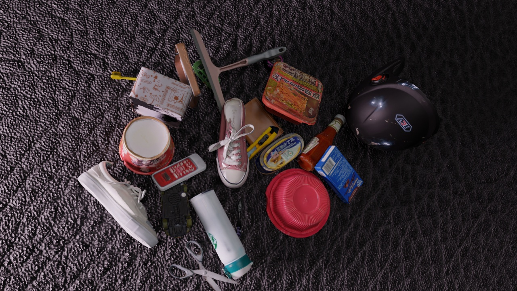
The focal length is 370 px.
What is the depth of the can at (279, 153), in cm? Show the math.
Edges: (257, 169), (301, 137)
Physical size parallel to the image plane ≈ 15.2 cm
Size in pixels = √((301 - 257)² + (169 - 137)²) = 54 px
Depth = focal length · physical size / size in pixels = 370 · 15.2 / 54 = 104.1 cm
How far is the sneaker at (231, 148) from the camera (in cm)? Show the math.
Edges: (238, 98), (227, 187)
Physical size parallel to the image plane ≈ 23.1 cm
Size in pixels = √((238 - 227)² + (187 - 98)²) = 90 px
Depth = focal length · physical size / size in pixels = 370 · 23.1 / 90 = 95.0 cm
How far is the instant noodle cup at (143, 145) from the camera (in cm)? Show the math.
Edges: (146, 116), (146, 174)
Physical size parallel to the image plane ≈ 14.4 cm
Size in pixels = 174 - 116 = 58 px
Depth = focal length · physical size / size in pixels = 370 · 14.4 / 58 = 91.9 cm
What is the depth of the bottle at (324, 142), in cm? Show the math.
Edges: (341, 114), (302, 168)
Physical size parallel to the image plane ≈ 19.2 cm
Size in pixels = √((341 - 302)² + (168 - 114)²) = 67 px
Depth = focal length · physical size / size in pixels = 370 · 19.2 / 67 = 106.0 cm
